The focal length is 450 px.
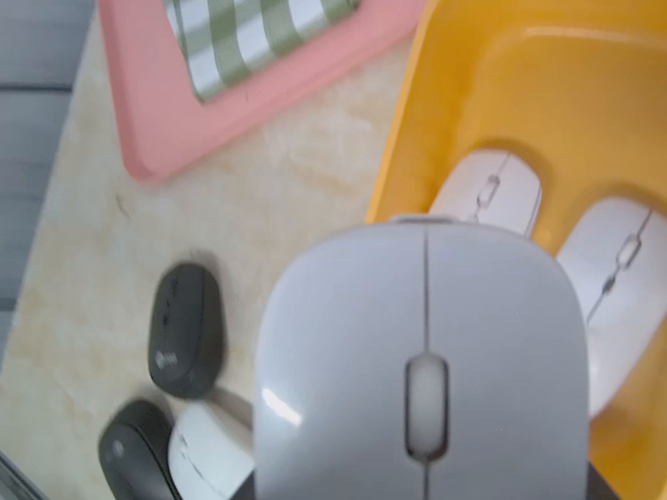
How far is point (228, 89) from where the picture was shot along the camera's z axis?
0.37m

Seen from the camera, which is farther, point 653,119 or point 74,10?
point 74,10

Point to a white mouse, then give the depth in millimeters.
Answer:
(422,401), 70 millimeters

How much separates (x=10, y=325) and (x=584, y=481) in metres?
0.63

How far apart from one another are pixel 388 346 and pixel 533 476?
3.1 cm

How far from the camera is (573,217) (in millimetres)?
220

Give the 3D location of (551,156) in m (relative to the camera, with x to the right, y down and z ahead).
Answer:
(0.121, -0.048, 0.226)

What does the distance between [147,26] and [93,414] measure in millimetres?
317

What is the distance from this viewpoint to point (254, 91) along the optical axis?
352 millimetres

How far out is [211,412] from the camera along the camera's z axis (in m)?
0.36

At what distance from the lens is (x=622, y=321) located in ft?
0.61

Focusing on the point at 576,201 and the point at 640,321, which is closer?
the point at 640,321

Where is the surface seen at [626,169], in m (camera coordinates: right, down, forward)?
(0.153, -0.039, 0.206)

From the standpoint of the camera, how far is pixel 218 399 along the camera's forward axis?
0.37 m

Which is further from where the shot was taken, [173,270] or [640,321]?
[173,270]

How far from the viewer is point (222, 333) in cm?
35.4

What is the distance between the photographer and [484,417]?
2.73 inches

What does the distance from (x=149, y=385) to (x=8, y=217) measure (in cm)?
25.5
